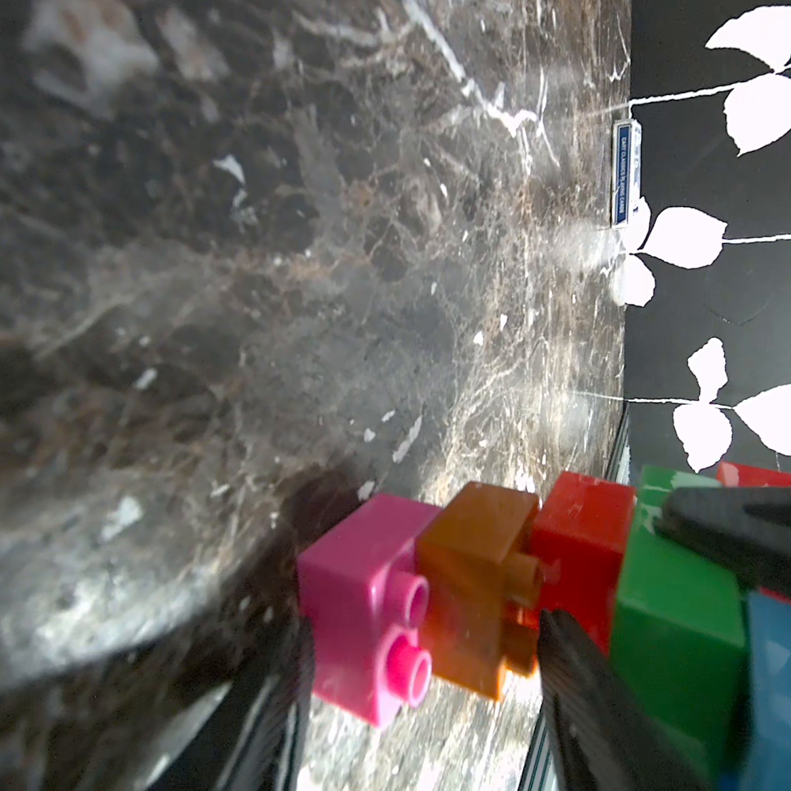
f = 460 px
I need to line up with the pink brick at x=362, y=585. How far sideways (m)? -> 0.011 to the left
